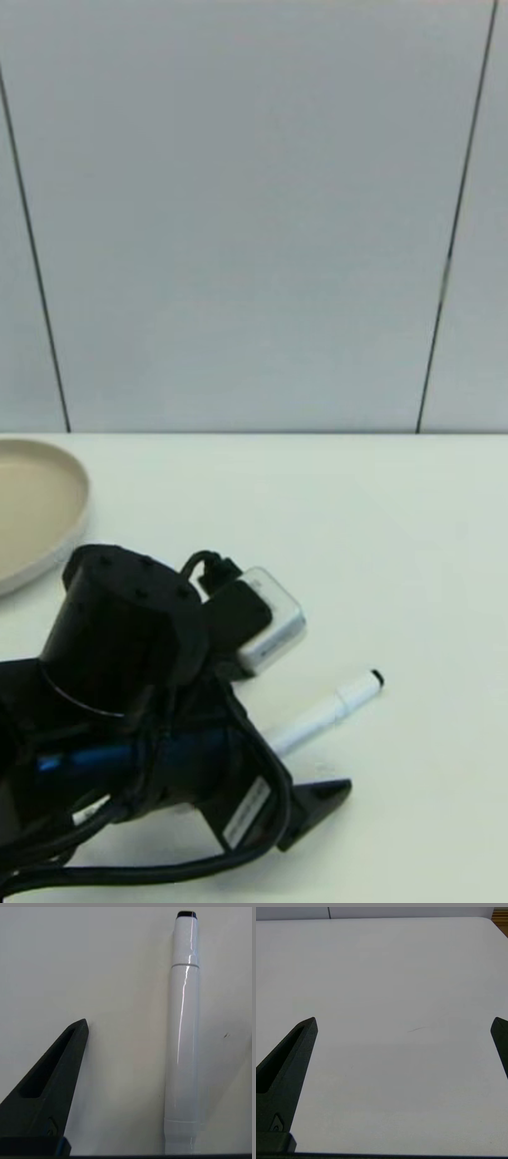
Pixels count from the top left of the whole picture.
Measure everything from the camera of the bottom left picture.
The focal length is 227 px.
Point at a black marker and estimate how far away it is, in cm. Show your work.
Pixel: (183, 1046)
Edges: (168, 1032), (197, 1033)
Size in pixels = √((197 − 168)² + (1033 − 1032)²) = 29 px
True size ≈ 1.6 cm
Depth = focal length × true size / size in pixels = 227 × 1.6 / 29 = 12.5 cm
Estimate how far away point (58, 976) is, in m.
0.14
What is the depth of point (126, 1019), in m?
0.13
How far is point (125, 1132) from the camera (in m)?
0.12
